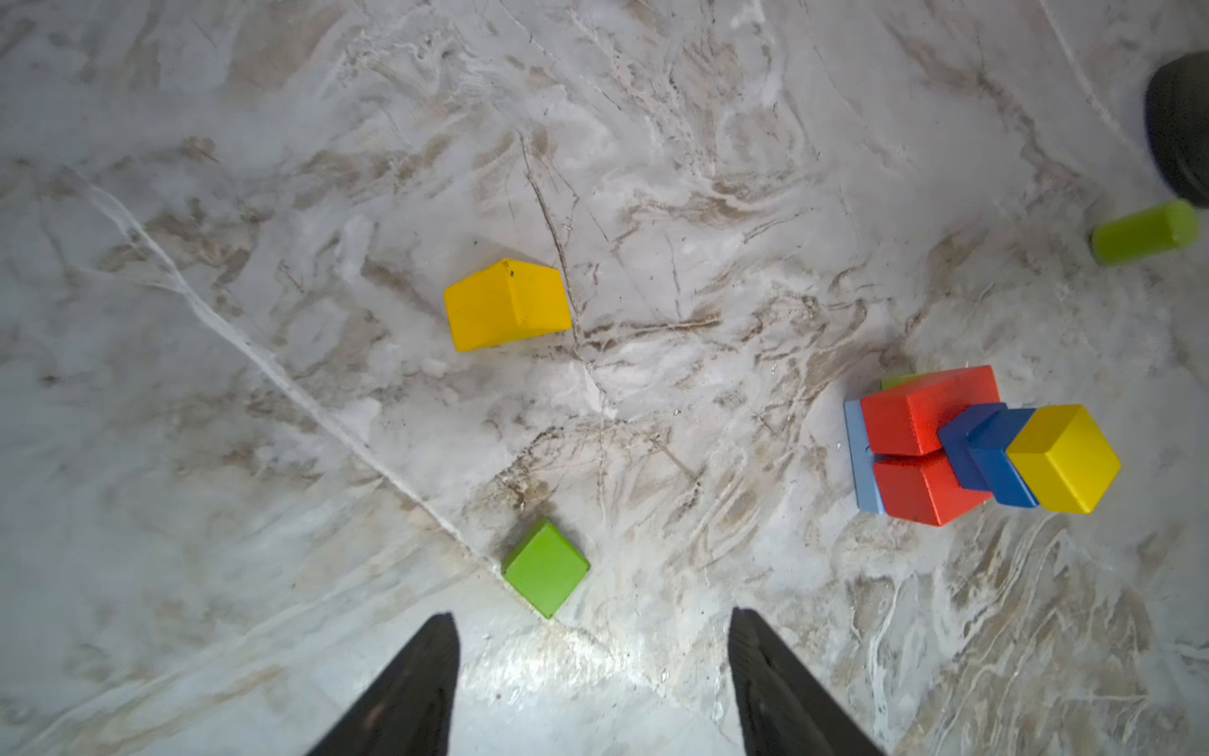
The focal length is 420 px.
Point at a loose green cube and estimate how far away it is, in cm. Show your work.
Pixel: (547, 568)
Endpoints: (520, 543), (573, 592)
Span in pixels = sqrt((573 - 520)^2 + (592 - 543)^2) = 72 px
Physical span: about 3.3 cm
Depth = focal length * physical span / span in pixels = 420 * 3.3 / 72 = 19.2 cm
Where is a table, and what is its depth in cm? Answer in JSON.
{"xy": [261, 195], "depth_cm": 19.0}
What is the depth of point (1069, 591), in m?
0.288
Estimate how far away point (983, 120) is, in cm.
29.4
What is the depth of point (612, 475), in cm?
21.9
